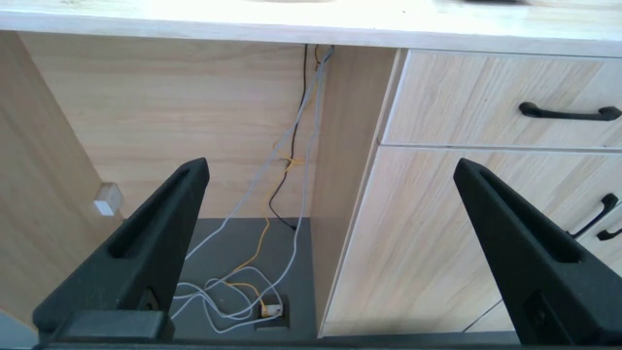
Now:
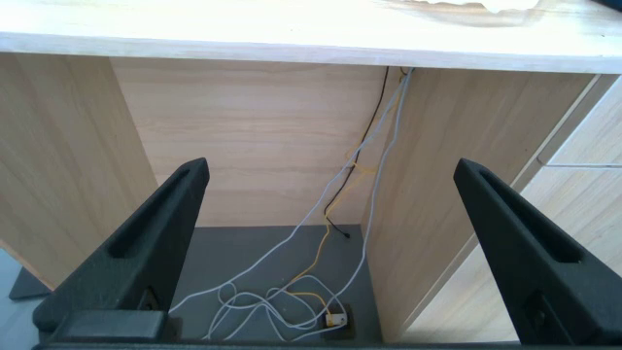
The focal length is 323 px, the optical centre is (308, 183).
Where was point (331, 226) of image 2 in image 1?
[277, 219]
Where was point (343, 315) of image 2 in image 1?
[279, 306]
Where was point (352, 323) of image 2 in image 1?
[287, 314]
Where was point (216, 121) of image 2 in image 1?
[144, 111]
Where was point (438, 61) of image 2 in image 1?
[227, 36]
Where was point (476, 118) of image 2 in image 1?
[351, 102]
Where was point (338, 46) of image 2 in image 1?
[118, 20]
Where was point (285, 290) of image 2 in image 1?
[224, 280]
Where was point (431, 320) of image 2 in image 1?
[345, 310]
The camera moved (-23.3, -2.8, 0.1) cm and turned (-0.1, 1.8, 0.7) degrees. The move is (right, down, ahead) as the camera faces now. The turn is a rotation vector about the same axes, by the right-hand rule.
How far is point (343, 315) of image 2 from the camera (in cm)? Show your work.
In image 1: (279, 306)
Lens distortion: small
Without the rotation = (279, 306) rotated by (0.1, -1.8, -0.7) degrees = (270, 306)
Shift in x = 270 - 343 = -73 px
Pixels from centre = 270 - 308 = -38 px
Depth = (focal length * move right - pixels from centre * move ahead) / shift = (323 * (-23.3) - (-38) * 0.1) / (-73) = (-7525.9 - (-3.8)) / (-73) = -7522.1 / (-73) = 103.0 cm
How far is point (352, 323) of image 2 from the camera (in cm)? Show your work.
In image 1: (287, 314)
Lens distortion: small
Without the rotation = (287, 314) rotated by (0.1, -1.8, -0.7) degrees = (278, 314)
Shift in x = 278 - 352 = -74 px
Pixels from centre = 278 - 308 = -30 px
Depth = (focal length * move right - pixels from centre * move ahead) / shift = (323 * (-23.3) - (-30) * 0.1) / (-74) = (-7525.9 - (-3)) / (-74) = -7522.9 / (-74) = 101.7 cm
